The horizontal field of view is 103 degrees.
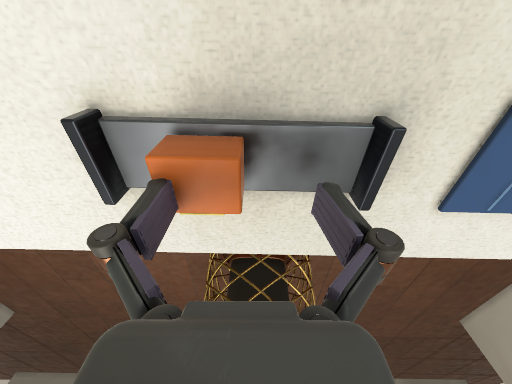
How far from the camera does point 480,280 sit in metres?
1.561

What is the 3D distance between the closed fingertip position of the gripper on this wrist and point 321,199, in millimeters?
47

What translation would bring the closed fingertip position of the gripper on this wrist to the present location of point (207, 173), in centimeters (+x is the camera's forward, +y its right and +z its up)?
(-1.3, -2.4, 1.2)

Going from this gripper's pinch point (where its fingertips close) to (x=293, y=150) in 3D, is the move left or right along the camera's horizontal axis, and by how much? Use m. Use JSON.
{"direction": "right", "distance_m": 0.034}

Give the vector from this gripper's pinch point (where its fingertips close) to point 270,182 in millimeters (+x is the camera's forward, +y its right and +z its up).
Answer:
(38, 17, 9)

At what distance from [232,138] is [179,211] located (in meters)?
0.063

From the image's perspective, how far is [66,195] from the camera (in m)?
0.195

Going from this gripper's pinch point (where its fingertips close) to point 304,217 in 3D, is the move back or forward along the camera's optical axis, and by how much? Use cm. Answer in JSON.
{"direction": "forward", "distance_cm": 7.3}

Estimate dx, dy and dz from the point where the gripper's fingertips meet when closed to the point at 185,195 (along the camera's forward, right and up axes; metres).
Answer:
(-0.003, -0.041, -0.001)

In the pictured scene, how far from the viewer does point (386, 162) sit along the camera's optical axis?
0.468ft

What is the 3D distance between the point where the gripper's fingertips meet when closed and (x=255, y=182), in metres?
0.040

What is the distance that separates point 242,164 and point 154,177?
5.5 centimetres

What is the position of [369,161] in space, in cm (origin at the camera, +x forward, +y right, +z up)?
(15.4, 8.6, 2.3)

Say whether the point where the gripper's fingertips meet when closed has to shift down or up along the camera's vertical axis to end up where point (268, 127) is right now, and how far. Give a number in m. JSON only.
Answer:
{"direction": "up", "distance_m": 0.048}

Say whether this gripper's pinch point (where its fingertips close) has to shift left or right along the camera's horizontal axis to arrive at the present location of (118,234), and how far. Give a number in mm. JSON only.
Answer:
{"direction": "left", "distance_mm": 55}

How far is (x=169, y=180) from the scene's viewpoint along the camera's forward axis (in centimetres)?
12.6

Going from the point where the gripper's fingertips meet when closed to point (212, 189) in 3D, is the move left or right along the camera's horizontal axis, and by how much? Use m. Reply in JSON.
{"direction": "left", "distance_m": 0.023}

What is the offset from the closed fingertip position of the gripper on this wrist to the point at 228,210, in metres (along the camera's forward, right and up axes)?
(0.005, -0.014, -0.012)

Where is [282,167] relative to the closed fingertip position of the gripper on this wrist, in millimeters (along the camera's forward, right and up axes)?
(30, 27, 21)

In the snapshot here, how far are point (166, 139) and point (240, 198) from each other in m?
0.064
